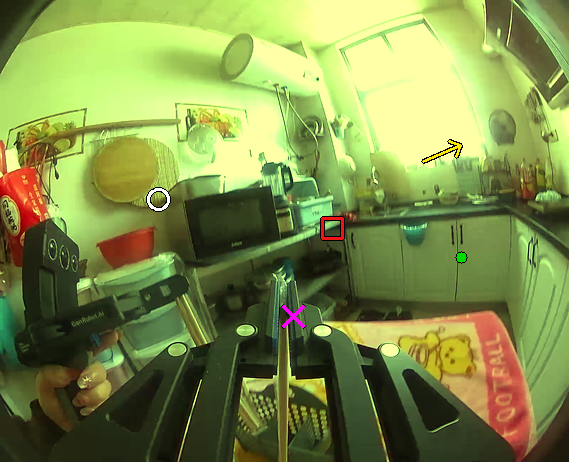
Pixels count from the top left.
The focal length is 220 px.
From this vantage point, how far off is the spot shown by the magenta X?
89 millimeters
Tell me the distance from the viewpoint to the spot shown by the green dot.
1036 millimeters
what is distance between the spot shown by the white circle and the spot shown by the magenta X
1164 millimeters
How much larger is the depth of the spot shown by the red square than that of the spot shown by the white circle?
659 millimeters
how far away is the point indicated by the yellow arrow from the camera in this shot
1300 millimeters
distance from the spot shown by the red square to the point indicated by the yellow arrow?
1405 millimeters
